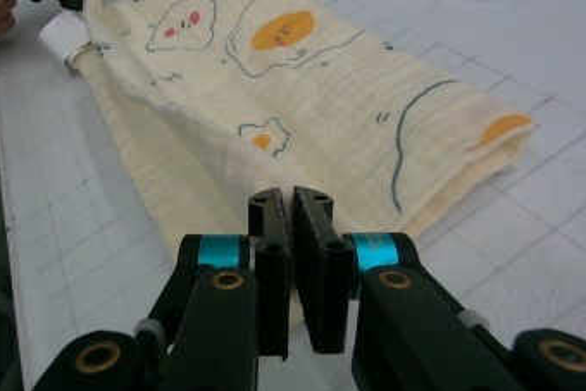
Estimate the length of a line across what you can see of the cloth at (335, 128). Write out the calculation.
Real size: about 20.5 cm
Endpoints: (111, 128), (531, 128)
Apparent size = 531 - 111 = 420 px
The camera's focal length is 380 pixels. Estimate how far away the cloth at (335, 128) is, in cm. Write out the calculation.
Distance = focal length * real size / apparent size = 380 * 20.5 / 420 = 18.5 cm
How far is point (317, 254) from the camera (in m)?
0.080
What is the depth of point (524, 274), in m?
0.116
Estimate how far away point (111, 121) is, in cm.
22.8
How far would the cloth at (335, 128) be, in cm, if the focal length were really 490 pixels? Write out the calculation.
Distance = focal length * real size / apparent size = 490 * 20.5 / 420 = 23.9 cm
